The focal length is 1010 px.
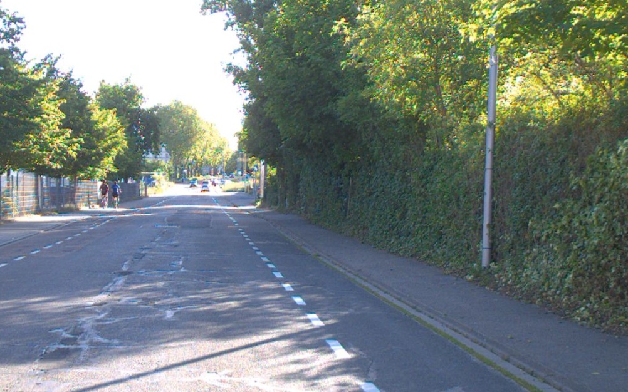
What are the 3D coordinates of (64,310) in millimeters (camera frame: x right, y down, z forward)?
(-2959, 1302, 11863)

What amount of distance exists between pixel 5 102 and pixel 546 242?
81.0 feet

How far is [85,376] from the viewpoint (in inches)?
314

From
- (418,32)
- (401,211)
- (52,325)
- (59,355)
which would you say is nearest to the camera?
(59,355)

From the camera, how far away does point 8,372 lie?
8.10 meters

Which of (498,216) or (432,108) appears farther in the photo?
(432,108)

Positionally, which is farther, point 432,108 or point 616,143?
point 432,108

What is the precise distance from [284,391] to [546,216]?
23.8 ft

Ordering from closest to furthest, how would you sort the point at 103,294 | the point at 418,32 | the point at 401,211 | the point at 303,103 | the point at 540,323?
the point at 540,323 < the point at 103,294 < the point at 418,32 < the point at 401,211 < the point at 303,103

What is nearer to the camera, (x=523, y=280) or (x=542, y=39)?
(x=542, y=39)

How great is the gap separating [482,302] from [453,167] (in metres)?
6.23

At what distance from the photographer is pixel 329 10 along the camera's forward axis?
1170 inches

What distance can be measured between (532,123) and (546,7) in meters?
3.73

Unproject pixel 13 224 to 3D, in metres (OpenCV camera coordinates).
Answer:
(-10.62, 0.97, 35.07)

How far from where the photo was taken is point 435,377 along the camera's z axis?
325 inches

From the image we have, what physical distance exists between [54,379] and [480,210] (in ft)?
34.8

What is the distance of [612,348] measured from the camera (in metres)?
9.56

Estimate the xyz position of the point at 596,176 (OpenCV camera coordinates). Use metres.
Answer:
(3.22, -0.22, 11.90)

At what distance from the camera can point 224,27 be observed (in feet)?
235

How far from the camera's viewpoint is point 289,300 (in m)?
13.3

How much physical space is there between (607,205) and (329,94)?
17.3 m

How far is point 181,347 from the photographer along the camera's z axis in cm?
936

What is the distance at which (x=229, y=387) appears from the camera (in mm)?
7549
